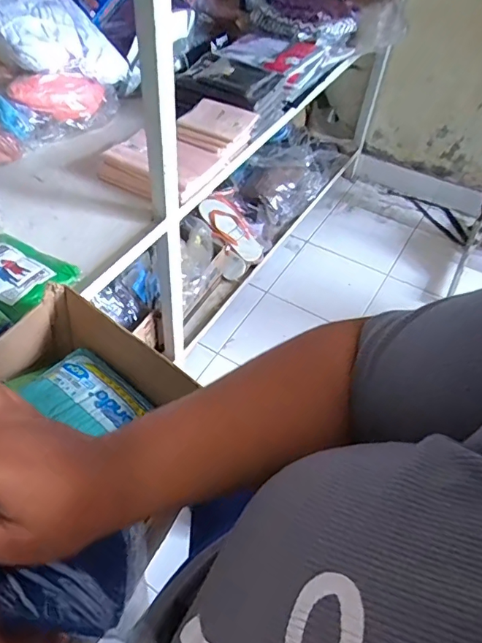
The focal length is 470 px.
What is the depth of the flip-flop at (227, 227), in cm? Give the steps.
Edges: (208, 196), (258, 261)
True span ≈ 25.3 cm
Span in the image = sqrt((258 - 208)^2 + (261 - 196)^2) = 82 px
Depth = focal length * true span / span in the image = 470 * 25.3 / 82 = 145.0 cm
